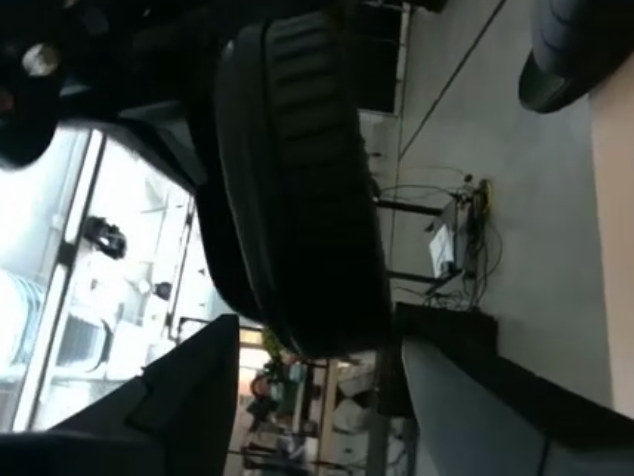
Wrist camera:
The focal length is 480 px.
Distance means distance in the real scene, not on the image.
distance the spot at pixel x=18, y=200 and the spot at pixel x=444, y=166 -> 3.19 m.
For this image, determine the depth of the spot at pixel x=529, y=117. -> 2.70 m.
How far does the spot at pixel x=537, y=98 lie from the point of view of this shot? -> 0.44 m.
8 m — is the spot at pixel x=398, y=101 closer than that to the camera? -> Yes.
